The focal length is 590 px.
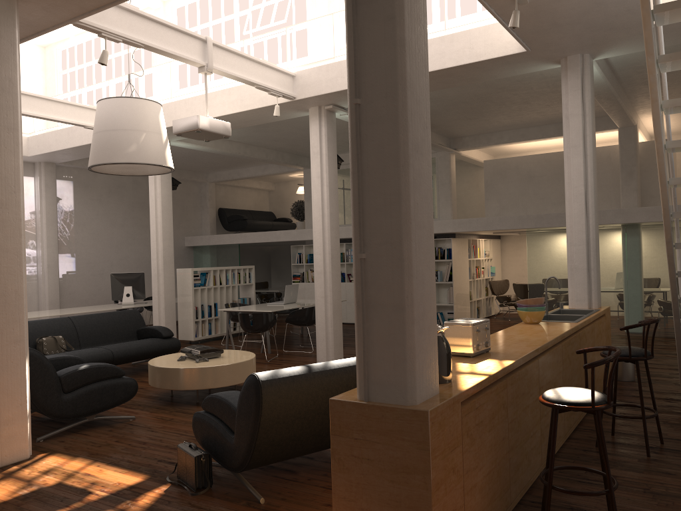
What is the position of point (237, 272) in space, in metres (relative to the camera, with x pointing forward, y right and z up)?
(16.25, -2.83, -0.47)

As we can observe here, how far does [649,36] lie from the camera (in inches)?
192

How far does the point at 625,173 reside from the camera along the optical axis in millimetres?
14350

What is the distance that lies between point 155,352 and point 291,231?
8298 mm

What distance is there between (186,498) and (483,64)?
7.43 metres

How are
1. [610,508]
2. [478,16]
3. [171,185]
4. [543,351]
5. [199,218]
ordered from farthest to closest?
[199,218] > [171,185] > [478,16] > [543,351] > [610,508]

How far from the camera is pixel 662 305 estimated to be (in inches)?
533

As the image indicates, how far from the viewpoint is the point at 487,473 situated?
417cm

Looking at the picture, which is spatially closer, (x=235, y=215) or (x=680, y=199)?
(x=680, y=199)

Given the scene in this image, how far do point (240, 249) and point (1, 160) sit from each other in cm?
1764

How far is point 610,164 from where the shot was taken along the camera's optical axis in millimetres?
15037

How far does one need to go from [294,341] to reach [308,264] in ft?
15.8

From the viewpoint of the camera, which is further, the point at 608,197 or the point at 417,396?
the point at 608,197

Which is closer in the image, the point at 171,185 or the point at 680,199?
the point at 171,185

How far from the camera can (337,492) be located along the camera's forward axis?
3711 mm

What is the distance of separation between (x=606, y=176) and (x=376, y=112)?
525 inches

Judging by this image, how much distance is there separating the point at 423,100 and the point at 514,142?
511 inches

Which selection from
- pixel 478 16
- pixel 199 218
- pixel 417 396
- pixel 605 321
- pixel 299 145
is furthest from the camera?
pixel 199 218

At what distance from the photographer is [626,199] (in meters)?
14.3

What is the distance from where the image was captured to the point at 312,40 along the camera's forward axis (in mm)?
11966

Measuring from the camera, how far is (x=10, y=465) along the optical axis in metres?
6.15

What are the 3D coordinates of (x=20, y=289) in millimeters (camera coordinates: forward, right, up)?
(6318, -3423, -360)

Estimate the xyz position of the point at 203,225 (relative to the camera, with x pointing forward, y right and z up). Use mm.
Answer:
(22039, -5132, 1106)
